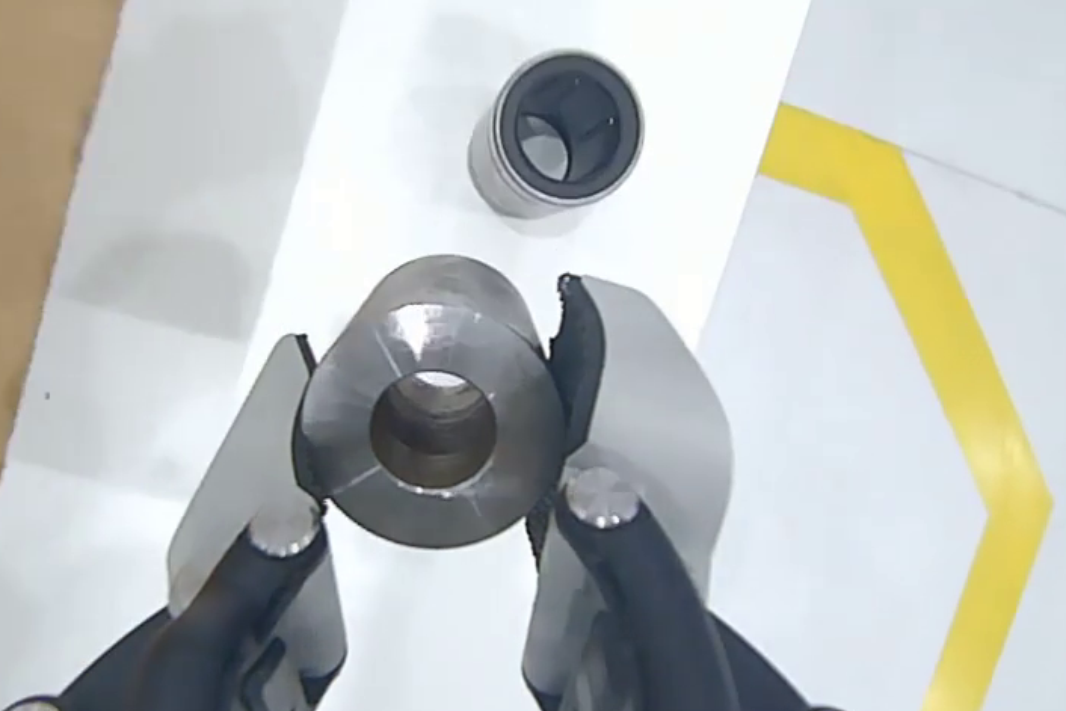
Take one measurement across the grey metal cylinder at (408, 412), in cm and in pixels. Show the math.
Physical size: about 3.6 cm
Edges: (307, 446), (545, 367)
Apparent size = sqrt((545 - 307)^2 + (446 - 367)^2) = 251 px
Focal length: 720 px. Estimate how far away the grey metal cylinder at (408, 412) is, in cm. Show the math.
Depth = focal length * physical size / apparent size = 720 * 3.6 / 251 = 10.3 cm
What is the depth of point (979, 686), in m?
1.001
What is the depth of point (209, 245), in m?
0.303
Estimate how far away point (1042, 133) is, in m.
0.971
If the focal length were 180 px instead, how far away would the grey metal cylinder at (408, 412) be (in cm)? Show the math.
Depth = focal length * physical size / apparent size = 180 * 3.6 / 251 = 2.6 cm
